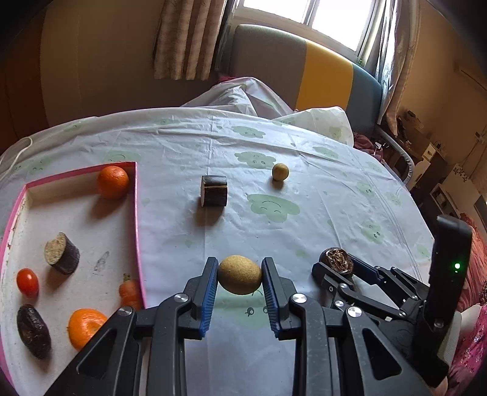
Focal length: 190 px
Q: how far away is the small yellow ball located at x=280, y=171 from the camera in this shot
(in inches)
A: 10.1 inches
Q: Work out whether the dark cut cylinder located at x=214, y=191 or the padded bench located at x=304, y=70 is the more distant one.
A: The padded bench
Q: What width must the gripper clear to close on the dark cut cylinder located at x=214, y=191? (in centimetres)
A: 2.8 centimetres
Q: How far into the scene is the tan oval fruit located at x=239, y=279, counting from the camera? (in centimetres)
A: 10.6 centimetres
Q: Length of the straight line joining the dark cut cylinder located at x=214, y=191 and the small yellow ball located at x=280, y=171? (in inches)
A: 4.5 inches
